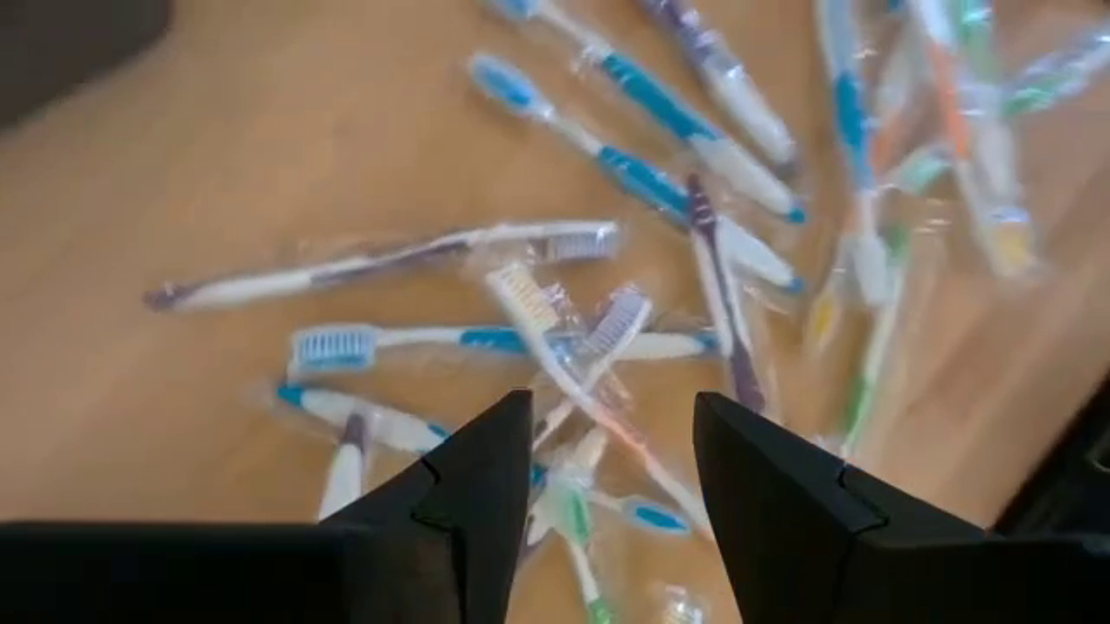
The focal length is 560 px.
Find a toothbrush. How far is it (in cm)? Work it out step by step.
Location: (568, 240)
Edges: (145, 294), (617, 233)
Span in the image = sqrt((617 - 145)^2 + (294 - 233)^2) = 476 px
True span: about 18.6 cm
Depth = focal length * true span / span in the image = 560 * 18.6 / 476 = 21.9 cm
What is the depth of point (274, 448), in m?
0.222
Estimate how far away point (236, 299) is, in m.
0.212
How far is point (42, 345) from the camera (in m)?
0.202
